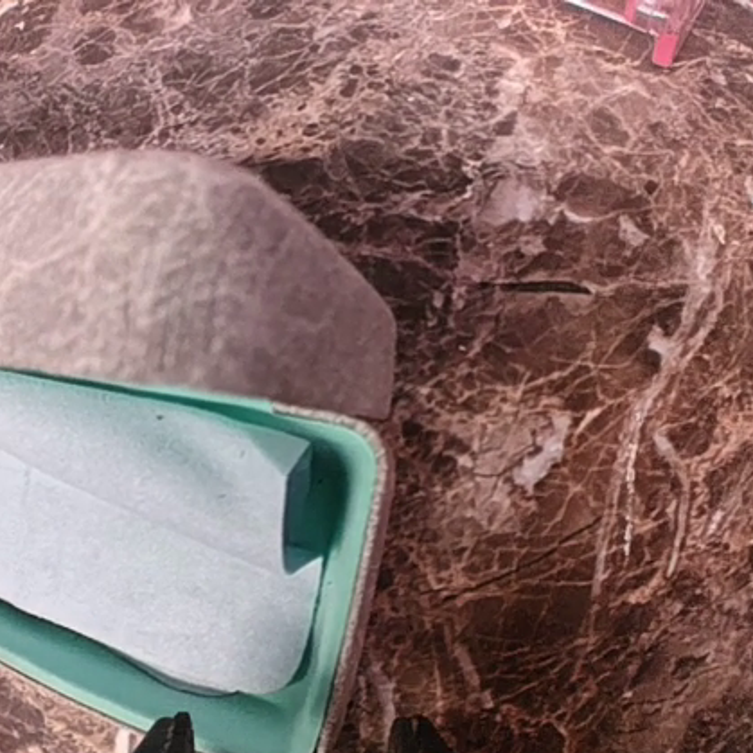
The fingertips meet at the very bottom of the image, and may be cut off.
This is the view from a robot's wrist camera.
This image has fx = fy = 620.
The Euclidean distance from the gripper fingertips to the light-blue cloth at (103, 531) is 6.0 centimeters.
The Euclidean distance from the gripper fingertips to the grey lid at (155, 268) is 8.4 centimeters.
